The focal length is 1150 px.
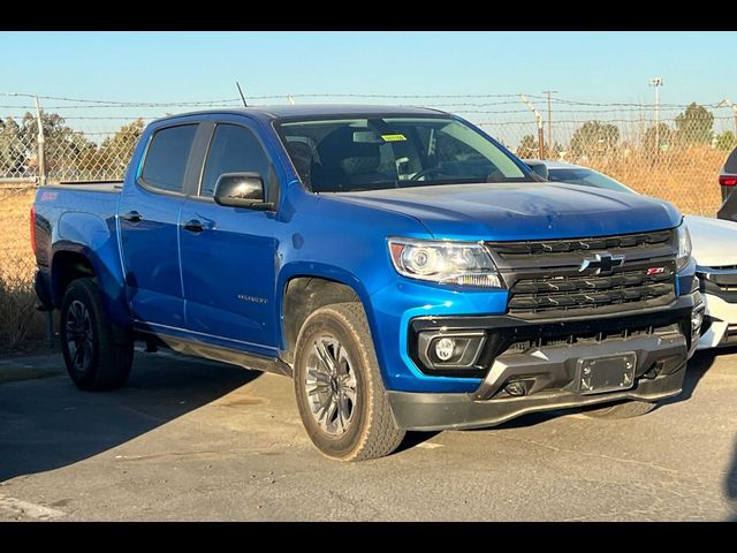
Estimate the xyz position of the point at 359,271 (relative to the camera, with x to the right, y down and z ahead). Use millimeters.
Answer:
(-43, -26, 5703)

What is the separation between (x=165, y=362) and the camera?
9680mm

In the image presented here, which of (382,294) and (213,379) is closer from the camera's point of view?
(382,294)

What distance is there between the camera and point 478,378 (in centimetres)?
546

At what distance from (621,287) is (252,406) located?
293 centimetres

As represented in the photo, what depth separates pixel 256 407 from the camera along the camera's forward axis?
7652mm

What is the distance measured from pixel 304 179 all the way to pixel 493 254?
1438 millimetres

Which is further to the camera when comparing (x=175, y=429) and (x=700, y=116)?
(x=700, y=116)

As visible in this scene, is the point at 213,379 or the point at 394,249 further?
the point at 213,379

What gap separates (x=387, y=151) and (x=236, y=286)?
1.21m

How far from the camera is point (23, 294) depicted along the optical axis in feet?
35.5

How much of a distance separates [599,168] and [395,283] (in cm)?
1340

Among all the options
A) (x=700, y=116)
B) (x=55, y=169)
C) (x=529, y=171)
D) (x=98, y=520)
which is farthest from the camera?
(x=700, y=116)

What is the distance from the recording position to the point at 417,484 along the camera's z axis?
5.55m

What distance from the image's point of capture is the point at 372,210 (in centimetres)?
584

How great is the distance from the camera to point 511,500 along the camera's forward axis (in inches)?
206

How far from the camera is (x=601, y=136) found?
1795cm

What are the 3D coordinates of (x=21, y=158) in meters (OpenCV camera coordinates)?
(-3.67, -1.25, 12.16)

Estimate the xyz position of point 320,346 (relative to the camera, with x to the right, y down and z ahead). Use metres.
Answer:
(-0.25, 0.37, 6.05)

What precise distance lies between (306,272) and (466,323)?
3.53 ft

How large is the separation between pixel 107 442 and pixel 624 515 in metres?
3.16

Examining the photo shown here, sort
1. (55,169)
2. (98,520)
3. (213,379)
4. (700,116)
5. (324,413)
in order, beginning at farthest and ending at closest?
(700,116) > (55,169) > (213,379) > (324,413) > (98,520)

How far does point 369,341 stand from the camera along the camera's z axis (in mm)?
5691
